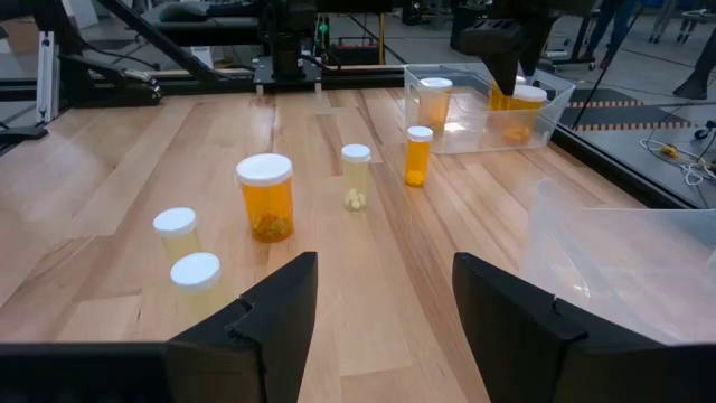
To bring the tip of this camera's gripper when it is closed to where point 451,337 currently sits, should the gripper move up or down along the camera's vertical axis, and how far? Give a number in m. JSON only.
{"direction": "down", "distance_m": 0.073}

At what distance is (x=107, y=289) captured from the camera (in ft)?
0.91

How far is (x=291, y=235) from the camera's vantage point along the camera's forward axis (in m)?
0.33

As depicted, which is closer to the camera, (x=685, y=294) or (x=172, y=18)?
(x=685, y=294)

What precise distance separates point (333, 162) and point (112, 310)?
27.8 centimetres

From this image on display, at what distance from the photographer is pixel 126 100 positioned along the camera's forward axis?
609 millimetres

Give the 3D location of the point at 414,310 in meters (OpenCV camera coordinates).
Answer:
(0.042, 0.079, 0.266)

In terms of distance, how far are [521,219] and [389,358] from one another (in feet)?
0.69

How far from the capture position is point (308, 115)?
0.59 m

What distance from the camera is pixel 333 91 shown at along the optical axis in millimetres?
700

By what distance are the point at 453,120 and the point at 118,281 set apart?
0.40 m

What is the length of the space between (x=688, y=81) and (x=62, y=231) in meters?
4.81

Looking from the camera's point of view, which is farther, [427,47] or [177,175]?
[427,47]

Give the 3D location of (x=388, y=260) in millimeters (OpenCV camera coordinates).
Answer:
(27, 49, 309)

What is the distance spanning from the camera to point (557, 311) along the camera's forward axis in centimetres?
6.9

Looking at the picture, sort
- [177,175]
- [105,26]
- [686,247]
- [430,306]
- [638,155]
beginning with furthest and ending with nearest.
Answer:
[105,26] > [638,155] > [177,175] > [686,247] > [430,306]

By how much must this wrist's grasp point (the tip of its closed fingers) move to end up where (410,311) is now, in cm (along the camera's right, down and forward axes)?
(2.8, 6.1, 15.5)

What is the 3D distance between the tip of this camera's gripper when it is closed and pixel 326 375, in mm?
146

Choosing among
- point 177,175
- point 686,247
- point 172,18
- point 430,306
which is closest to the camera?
point 430,306

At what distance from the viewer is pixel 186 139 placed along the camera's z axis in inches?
19.98

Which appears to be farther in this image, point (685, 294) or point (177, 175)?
point (177, 175)

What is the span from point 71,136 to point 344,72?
0.48 m

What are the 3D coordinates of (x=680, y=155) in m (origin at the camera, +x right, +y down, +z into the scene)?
(2.264, -0.336, 2.503)

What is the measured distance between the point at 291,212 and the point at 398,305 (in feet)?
0.41

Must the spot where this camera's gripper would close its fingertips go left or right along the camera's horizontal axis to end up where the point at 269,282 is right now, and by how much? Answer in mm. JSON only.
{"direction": "left", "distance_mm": 30}

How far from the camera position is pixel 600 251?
32.2 centimetres

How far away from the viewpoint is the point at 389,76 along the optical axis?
731 mm
